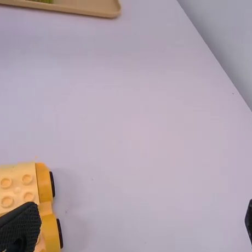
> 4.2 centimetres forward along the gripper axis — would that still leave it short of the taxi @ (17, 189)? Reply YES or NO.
YES.
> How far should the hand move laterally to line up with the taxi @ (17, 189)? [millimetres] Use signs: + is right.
-106
